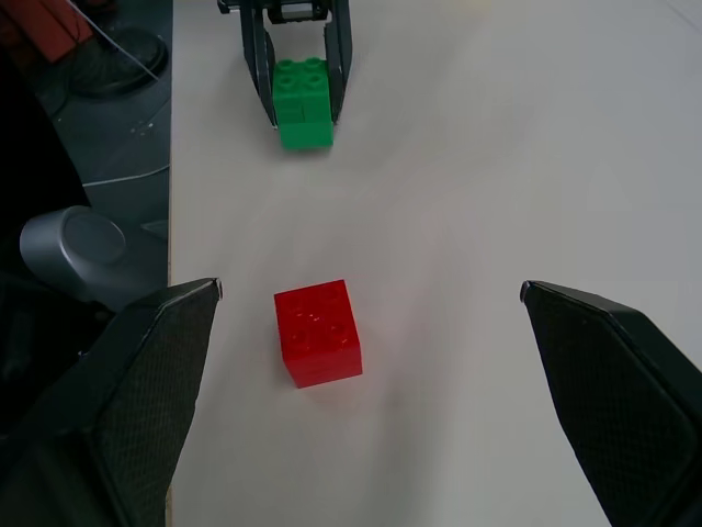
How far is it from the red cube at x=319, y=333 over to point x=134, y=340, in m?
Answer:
0.111 m
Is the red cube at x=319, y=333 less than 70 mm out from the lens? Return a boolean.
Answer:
false
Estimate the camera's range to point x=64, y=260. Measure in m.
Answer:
0.366 m
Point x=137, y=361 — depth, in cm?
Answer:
6.2 cm
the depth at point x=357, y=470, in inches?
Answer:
6.9 in
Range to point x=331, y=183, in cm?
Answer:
26.1 cm
